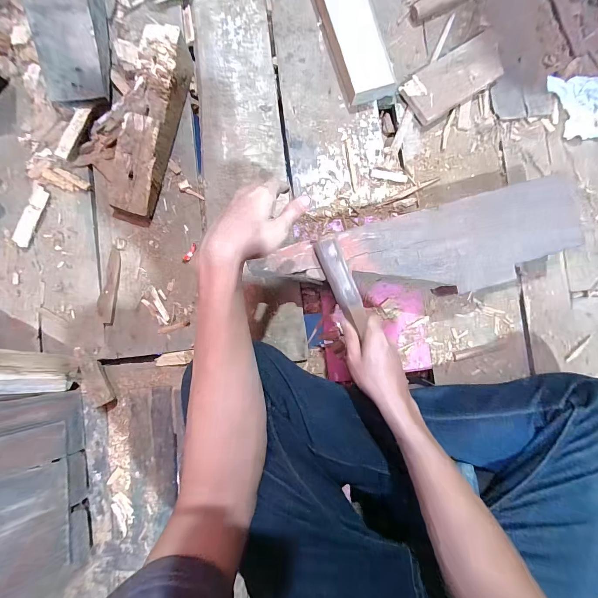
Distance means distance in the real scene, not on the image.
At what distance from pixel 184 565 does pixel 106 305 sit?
1.386 ft

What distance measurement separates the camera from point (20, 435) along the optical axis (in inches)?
17.64

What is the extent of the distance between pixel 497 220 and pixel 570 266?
0.228m

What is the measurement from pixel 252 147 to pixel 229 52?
0.182 meters

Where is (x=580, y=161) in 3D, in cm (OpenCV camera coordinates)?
(54.1, -26.4, 59.1)

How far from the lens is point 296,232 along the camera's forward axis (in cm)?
55.8

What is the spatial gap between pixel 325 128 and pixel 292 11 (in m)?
0.231

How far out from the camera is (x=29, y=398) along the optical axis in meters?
0.478

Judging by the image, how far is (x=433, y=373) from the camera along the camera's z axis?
0.564 m

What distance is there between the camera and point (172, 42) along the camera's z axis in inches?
18.98

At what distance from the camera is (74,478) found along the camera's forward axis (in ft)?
1.623

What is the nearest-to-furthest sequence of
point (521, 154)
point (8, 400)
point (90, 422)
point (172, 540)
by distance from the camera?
1. point (172, 540)
2. point (8, 400)
3. point (90, 422)
4. point (521, 154)

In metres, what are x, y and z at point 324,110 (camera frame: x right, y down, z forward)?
(0.046, -0.345, 0.564)

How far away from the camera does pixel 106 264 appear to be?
53.3 centimetres

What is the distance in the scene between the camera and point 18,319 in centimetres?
52.2

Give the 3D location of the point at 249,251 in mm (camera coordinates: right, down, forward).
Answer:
(-48, -45, 293)

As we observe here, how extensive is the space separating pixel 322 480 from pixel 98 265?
0.497m

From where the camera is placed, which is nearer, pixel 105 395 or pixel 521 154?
pixel 105 395

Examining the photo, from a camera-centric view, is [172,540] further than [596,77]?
No

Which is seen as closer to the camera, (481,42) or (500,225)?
(500,225)

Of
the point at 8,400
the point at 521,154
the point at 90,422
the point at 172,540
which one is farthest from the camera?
the point at 521,154

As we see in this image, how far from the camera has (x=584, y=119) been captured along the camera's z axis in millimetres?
585

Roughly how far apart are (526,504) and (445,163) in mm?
546
